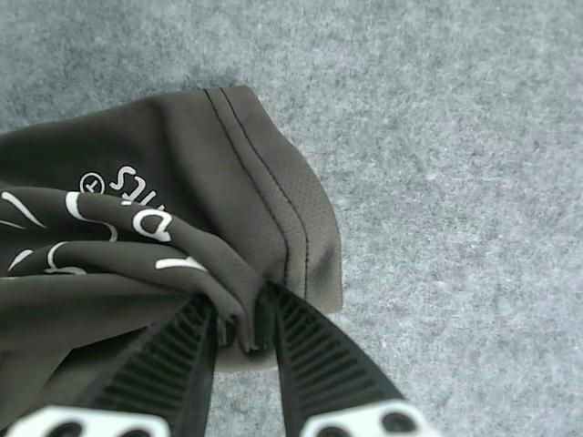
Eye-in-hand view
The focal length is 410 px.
camera-to-pixel column 322, row 64 distance (cm) = 19
foreground pick, pixel column 495, row 411 vs pixel column 134, row 304 = pixel column 134, row 304
lens-to-pixel column 269, row 421 distance (cm) = 19
viewer distance to pixel column 456, row 309 (cm) = 19
pixel column 507, row 55 camera depth (cm) = 18
pixel column 495, row 411 / pixel column 322, row 64 distance (cm) = 18
range to pixel column 505, row 143 (cm) = 19
